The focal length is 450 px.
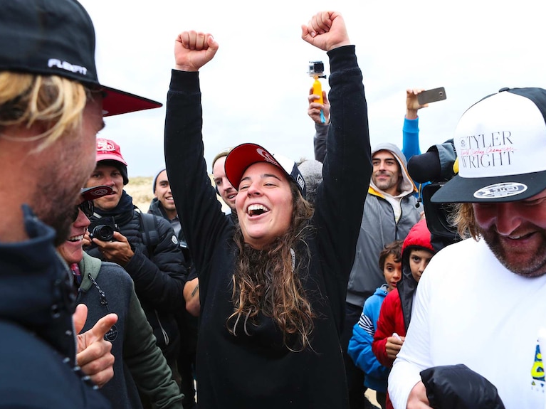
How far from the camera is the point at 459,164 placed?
64.0 inches

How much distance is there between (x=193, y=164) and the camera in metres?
2.15

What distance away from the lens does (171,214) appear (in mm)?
4802

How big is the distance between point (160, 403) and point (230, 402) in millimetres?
583

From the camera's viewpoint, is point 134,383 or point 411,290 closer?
point 134,383

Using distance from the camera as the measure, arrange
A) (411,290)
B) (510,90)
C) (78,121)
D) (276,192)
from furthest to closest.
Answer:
(411,290) → (276,192) → (510,90) → (78,121)

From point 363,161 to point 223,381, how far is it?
1.12 m

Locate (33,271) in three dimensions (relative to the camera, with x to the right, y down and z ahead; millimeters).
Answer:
(-389, 109, 732)

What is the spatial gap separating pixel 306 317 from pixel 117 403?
2.97 ft

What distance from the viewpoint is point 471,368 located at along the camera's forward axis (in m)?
1.47

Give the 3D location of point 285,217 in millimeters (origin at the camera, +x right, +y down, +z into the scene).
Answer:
(61, 64, 2242)

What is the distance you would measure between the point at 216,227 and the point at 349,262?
675 millimetres

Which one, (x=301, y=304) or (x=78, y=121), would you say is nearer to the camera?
(x=78, y=121)

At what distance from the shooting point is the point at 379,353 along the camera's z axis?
9.85ft

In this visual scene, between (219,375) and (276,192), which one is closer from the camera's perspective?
(219,375)

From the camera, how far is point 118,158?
3276mm

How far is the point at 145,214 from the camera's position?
354 centimetres

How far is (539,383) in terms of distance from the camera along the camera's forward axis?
1273mm

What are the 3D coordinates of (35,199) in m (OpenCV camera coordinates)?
(-0.42, -0.01, 0.80)

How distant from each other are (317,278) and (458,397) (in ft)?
2.69

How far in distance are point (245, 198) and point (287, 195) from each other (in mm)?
212

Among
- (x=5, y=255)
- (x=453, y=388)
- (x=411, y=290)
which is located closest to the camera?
(x=5, y=255)

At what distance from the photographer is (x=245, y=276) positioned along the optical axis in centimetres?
204
